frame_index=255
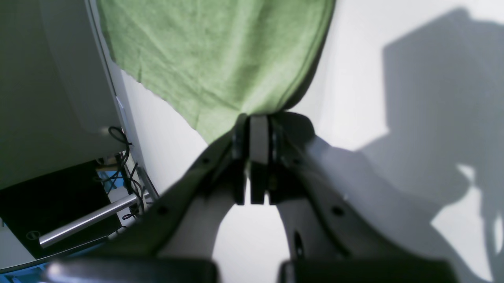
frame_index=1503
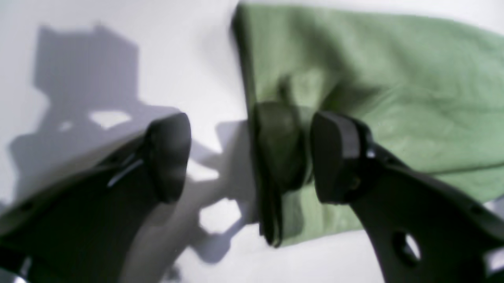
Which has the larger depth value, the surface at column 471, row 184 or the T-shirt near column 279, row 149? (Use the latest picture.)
surface at column 471, row 184

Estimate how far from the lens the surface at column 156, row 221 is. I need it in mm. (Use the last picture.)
128

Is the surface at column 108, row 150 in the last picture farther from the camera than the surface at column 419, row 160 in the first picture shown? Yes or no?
yes

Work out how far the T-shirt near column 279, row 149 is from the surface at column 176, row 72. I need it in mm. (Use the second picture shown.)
77

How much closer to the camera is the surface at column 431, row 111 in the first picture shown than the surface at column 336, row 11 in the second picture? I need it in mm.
79

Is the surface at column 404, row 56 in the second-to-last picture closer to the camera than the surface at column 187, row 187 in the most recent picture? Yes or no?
yes

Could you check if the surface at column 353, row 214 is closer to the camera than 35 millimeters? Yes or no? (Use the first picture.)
no

